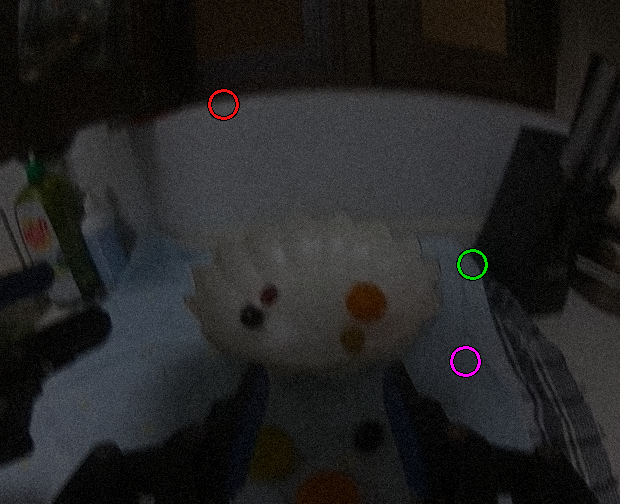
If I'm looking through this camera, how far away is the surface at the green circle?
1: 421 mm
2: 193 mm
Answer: 1
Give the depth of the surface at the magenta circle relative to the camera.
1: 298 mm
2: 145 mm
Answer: 1
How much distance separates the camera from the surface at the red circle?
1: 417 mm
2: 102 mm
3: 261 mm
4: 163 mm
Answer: 1
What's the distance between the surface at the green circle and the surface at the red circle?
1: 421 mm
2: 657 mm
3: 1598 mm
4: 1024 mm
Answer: 1
